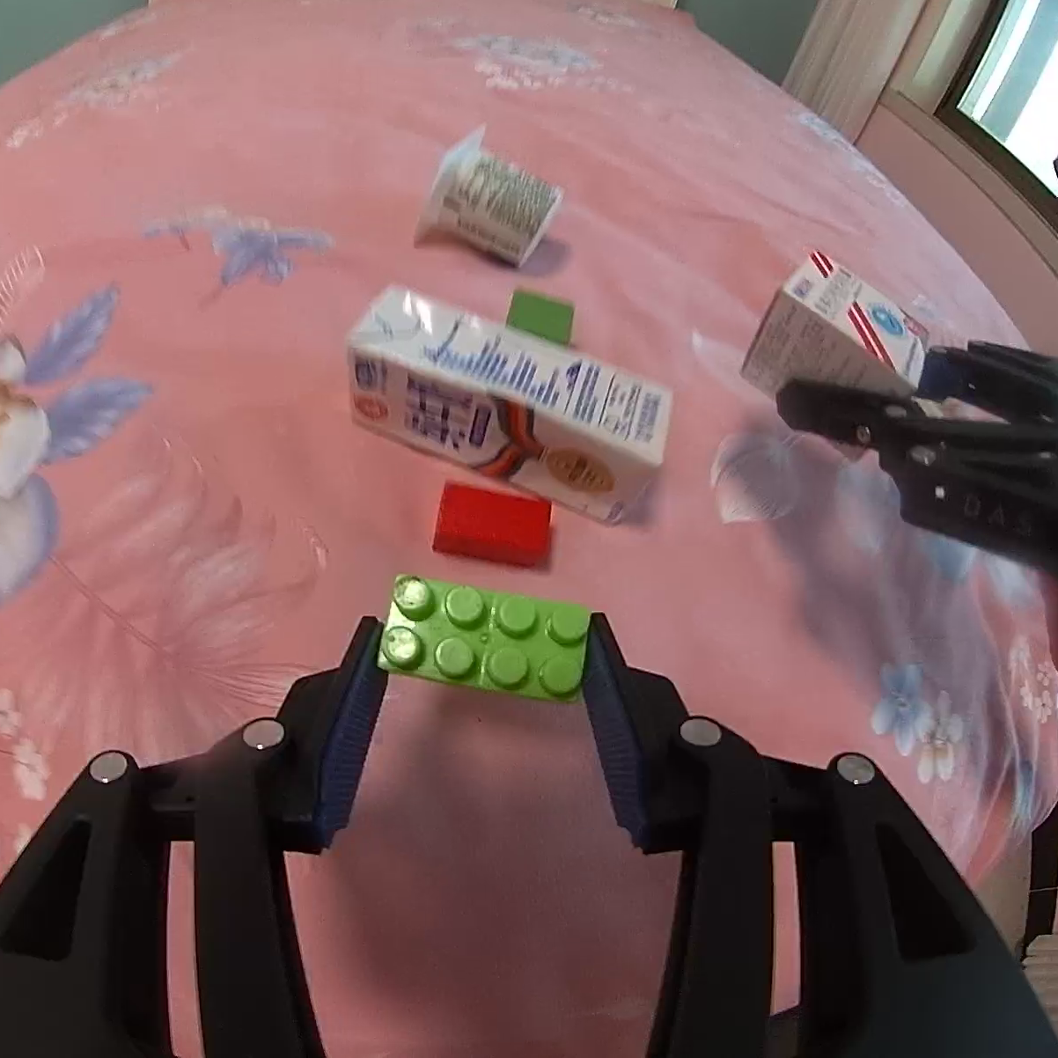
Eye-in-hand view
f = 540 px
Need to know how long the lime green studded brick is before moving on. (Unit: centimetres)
about 4.1 centimetres
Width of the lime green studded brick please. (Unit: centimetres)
about 2.0 centimetres
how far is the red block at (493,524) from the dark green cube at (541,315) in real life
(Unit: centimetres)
about 10.6 centimetres
